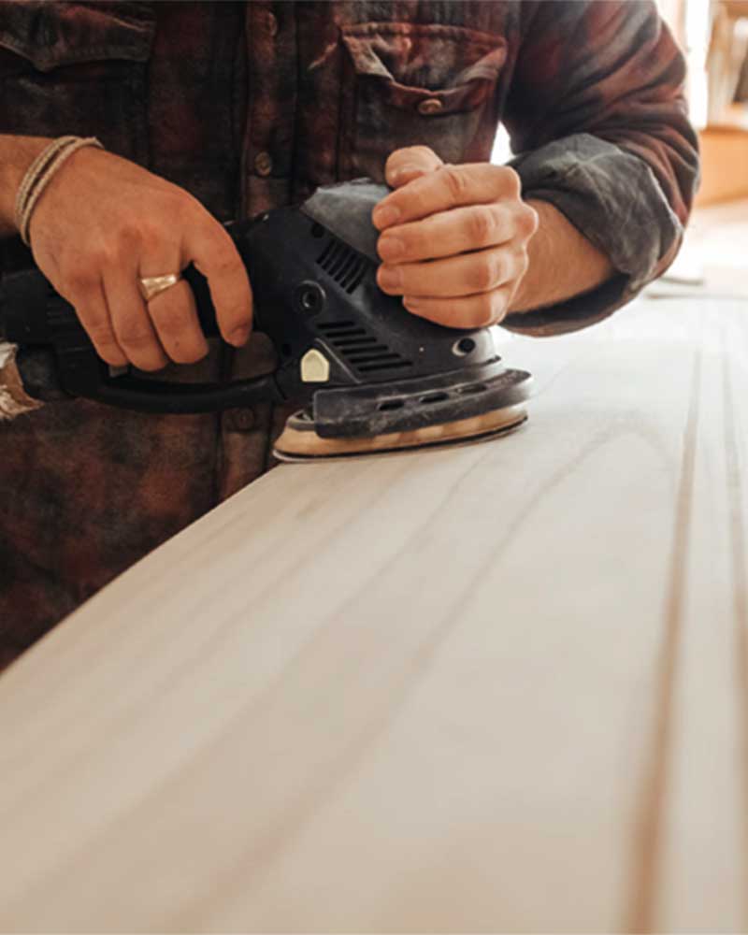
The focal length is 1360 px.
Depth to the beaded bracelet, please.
770mm
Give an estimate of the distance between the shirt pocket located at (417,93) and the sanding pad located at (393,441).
309mm
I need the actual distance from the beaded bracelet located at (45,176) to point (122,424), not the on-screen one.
222mm
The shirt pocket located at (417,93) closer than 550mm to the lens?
No
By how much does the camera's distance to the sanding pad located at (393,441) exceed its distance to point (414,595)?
189mm
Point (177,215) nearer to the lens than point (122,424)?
Yes
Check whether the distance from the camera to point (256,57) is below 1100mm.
Yes
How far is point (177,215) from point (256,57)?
192mm
